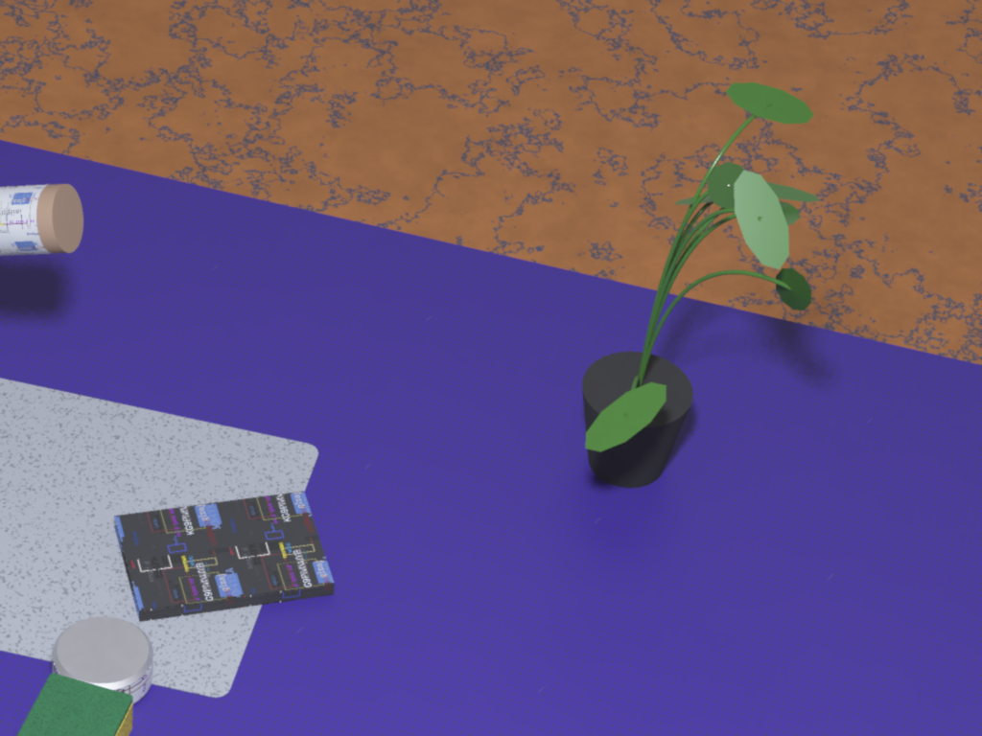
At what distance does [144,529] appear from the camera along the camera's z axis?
293.3 centimetres

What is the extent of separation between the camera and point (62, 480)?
2988mm

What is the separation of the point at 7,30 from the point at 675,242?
218.2cm

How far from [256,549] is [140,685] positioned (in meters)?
0.197

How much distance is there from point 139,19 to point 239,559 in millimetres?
2118

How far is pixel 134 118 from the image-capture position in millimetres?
4723

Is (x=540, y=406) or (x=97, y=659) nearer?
(x=97, y=659)

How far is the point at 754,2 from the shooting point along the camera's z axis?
506.3 centimetres

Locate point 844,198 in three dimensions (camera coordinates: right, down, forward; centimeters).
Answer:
(50.5, -24.2, 472.5)

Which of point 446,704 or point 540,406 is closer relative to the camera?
point 446,704

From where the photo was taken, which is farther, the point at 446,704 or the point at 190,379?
the point at 190,379

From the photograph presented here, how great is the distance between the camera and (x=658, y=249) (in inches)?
181.34

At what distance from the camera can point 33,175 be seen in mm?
3303

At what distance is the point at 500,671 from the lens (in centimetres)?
286.2

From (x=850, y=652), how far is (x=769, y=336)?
0.416 m

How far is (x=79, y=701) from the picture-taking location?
107.91 inches

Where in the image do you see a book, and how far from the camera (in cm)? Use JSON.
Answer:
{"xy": [222, 556], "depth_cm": 291.6}

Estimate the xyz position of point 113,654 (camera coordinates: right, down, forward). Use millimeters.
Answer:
(-319, 242, 2791)
